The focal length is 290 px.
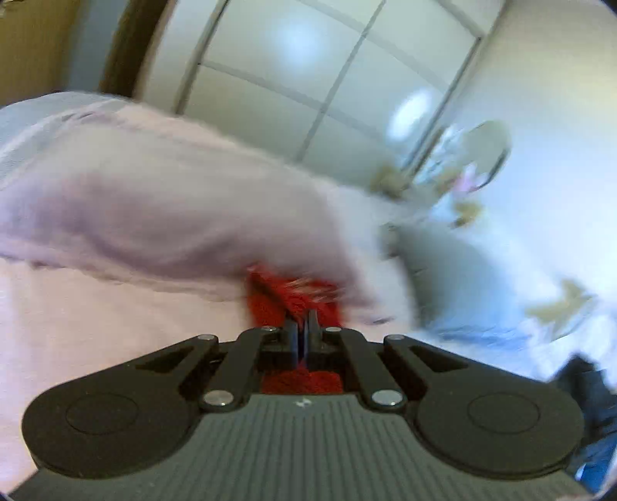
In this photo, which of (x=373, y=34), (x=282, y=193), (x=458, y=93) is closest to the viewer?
(x=282, y=193)

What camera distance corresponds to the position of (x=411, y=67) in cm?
148.0

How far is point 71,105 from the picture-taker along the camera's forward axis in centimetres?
34.1

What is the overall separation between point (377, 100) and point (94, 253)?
179.8 centimetres

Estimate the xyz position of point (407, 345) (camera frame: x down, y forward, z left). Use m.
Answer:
(0.031, 0.086, -0.035)

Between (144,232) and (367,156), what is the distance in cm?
178.5

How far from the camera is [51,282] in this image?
24.4 cm

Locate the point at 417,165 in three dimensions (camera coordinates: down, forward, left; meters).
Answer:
(-0.559, 1.767, -0.780)

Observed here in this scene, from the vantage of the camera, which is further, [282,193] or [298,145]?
[298,145]

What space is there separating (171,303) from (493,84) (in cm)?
209.9

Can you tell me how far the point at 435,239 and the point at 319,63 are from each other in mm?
1318

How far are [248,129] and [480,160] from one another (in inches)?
56.66

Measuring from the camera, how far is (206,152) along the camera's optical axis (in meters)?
0.43

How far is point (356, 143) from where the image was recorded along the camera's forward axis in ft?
5.95

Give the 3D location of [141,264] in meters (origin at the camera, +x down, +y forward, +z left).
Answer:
(0.020, 0.337, 0.205)

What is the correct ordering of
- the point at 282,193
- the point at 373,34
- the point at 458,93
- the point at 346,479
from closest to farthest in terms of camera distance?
the point at 346,479, the point at 282,193, the point at 373,34, the point at 458,93

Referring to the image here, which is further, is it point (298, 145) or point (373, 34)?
point (298, 145)

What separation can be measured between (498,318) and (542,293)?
0.58 meters

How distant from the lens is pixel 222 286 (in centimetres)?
38.6

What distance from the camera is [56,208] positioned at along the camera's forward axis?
282 millimetres

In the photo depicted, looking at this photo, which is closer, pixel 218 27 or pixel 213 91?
pixel 218 27

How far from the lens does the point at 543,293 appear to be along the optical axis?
0.91m

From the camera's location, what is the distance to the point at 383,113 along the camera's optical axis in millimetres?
1692
